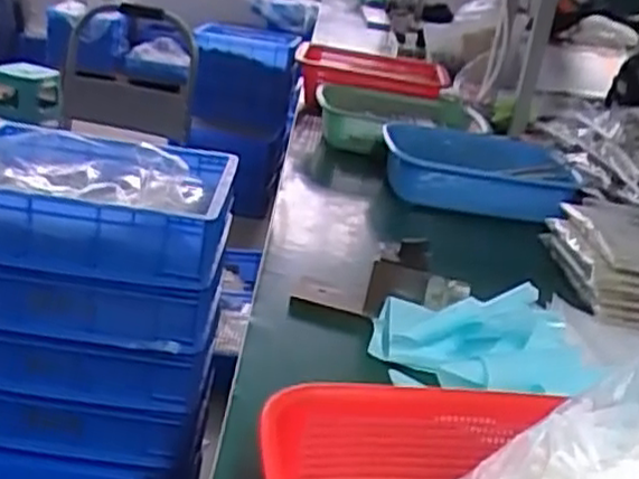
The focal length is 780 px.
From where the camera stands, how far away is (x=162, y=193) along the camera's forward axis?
111.5 cm

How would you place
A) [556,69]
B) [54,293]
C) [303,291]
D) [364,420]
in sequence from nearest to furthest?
[364,420], [303,291], [54,293], [556,69]

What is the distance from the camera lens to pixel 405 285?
0.748 metres

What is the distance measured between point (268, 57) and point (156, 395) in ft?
6.227

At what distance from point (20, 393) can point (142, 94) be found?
1.531 metres

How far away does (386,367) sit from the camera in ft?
2.289

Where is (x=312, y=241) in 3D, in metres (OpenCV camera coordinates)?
(-0.008, 0.002, 0.965)

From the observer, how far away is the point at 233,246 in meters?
2.410

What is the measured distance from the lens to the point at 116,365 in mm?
1117

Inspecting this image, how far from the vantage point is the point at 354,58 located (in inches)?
60.28

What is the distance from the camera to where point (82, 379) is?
112.3cm

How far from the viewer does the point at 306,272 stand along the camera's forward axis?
0.861 m

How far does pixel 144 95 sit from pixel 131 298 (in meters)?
1.543

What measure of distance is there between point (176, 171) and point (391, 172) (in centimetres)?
33.0

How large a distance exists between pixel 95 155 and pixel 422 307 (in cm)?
72.3

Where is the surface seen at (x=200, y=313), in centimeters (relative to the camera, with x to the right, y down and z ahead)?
(-16.6, 10.4, 108.5)

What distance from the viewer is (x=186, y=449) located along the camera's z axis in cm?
118.8

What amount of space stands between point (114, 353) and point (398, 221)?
449mm

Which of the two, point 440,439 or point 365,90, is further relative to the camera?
point 365,90

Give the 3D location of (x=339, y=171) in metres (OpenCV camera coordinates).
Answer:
(0.033, -0.112, 1.301)

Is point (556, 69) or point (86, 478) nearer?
point (86, 478)

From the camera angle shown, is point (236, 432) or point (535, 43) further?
point (535, 43)

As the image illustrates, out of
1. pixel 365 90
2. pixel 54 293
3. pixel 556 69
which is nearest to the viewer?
pixel 54 293
